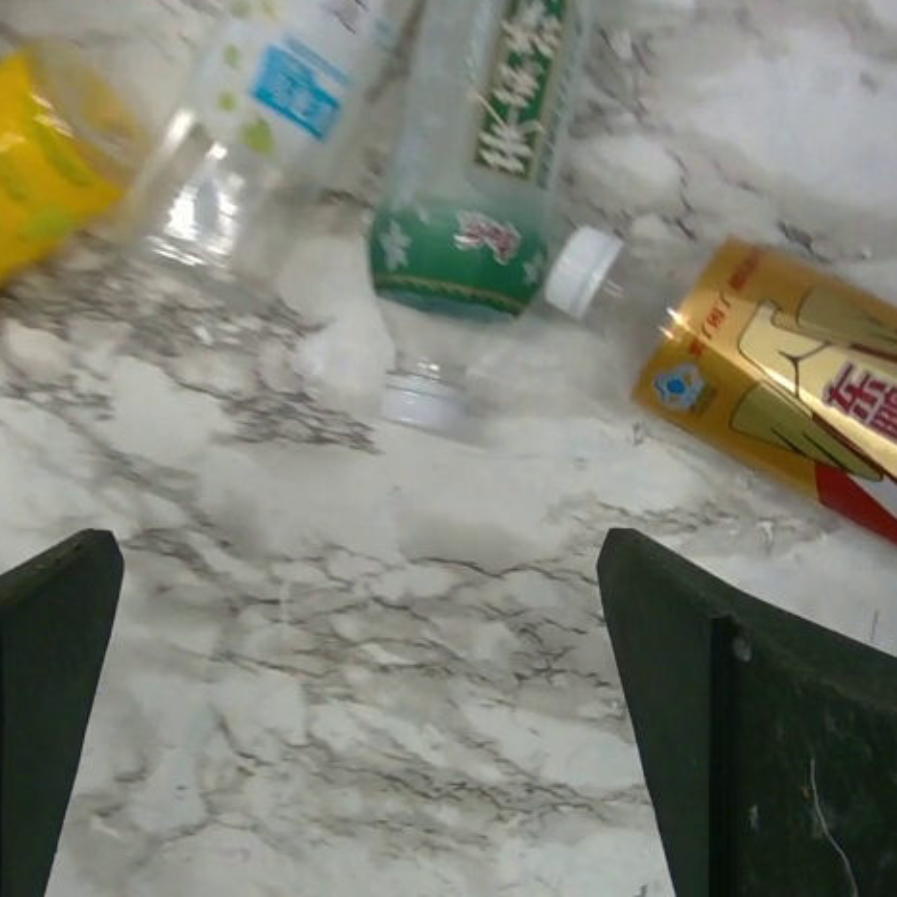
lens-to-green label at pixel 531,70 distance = 274 mm.
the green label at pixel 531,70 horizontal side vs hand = Right.
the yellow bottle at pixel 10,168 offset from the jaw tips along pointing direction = 195 mm.
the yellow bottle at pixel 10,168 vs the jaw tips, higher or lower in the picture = Higher.
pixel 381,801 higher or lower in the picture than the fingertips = Lower.
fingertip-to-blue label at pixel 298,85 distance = 204 mm.
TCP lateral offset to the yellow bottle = Left 132 mm.
